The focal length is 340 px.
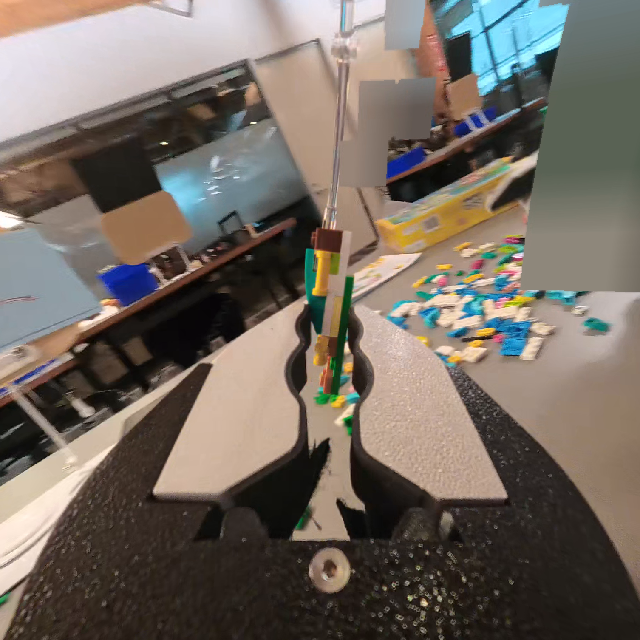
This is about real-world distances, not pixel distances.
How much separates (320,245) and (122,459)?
0.290ft

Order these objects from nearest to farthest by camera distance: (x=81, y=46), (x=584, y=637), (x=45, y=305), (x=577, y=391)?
1. (x=584, y=637)
2. (x=577, y=391)
3. (x=45, y=305)
4. (x=81, y=46)

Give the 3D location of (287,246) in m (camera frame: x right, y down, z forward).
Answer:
(-0.399, -0.894, 4.300)

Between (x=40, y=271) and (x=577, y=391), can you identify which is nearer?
(x=577, y=391)

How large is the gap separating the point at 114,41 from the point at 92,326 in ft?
10.689

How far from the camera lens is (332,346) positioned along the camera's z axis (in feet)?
0.435

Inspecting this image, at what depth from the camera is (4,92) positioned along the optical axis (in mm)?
2992

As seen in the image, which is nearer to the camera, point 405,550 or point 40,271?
point 405,550

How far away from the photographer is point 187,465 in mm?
67

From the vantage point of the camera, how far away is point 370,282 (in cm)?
58.0

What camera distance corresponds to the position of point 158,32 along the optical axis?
11.247 feet

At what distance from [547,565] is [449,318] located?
1.030 feet

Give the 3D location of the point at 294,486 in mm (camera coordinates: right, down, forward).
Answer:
(-5, 36, 72)

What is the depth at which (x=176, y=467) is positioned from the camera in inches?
2.65

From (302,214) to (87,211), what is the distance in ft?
7.372

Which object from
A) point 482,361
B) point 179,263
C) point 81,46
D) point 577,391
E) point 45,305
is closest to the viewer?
point 577,391

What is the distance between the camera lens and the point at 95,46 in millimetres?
3227

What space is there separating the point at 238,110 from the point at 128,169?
294.3cm

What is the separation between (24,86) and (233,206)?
75.55 inches

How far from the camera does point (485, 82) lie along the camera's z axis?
4.977 m

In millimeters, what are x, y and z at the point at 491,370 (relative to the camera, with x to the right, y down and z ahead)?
(130, 39, 255)

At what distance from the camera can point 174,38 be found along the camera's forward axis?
349.3cm

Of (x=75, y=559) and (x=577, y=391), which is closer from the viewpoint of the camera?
(x=75, y=559)
